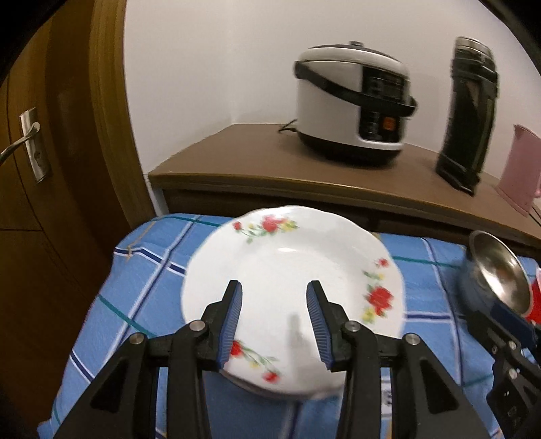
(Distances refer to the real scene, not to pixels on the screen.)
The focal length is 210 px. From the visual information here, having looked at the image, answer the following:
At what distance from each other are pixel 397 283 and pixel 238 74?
65.4 cm

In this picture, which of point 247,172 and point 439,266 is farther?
point 247,172

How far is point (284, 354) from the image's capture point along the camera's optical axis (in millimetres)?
125

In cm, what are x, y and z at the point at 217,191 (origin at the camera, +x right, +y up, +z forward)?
(-8.2, 6.0, 29.9)

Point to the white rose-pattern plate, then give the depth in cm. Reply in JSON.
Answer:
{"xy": [288, 263], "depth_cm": 19.6}

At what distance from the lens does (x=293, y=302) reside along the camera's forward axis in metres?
0.173

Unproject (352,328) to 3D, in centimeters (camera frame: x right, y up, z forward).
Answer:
(3.3, -3.9, 7.3)

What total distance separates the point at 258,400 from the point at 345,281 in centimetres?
12.5

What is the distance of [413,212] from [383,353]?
9.72 inches

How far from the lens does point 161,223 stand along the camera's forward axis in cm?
26.2

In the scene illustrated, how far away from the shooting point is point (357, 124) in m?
0.252

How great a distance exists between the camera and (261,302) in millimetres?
172

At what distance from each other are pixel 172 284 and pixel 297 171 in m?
0.215

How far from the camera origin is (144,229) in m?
0.264

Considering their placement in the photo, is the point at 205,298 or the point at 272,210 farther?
the point at 272,210

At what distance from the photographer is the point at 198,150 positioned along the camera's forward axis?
0.376m

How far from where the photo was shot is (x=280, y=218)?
0.703 ft

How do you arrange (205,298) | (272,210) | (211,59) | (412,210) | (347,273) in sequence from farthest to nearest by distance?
(211,59) → (412,210) → (272,210) → (347,273) → (205,298)

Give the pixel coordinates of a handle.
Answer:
(30, 145)
